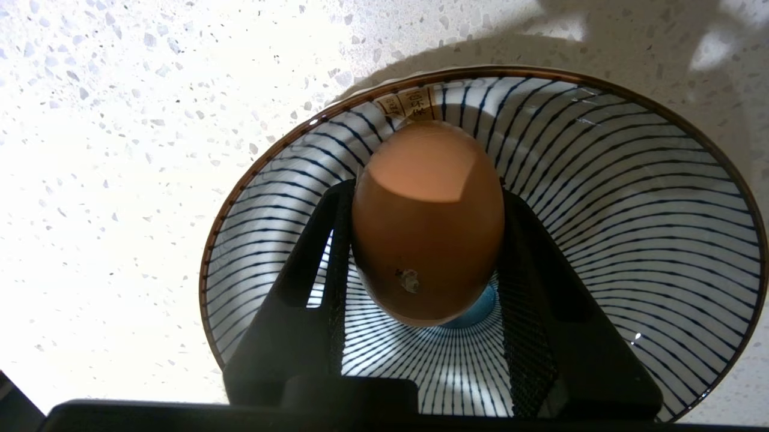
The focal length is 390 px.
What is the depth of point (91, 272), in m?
0.167
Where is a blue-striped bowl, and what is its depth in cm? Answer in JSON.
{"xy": [631, 210], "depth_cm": 13.2}
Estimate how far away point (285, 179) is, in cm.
13.9
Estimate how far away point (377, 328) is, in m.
0.172
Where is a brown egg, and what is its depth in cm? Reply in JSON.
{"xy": [428, 222], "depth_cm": 9.3}
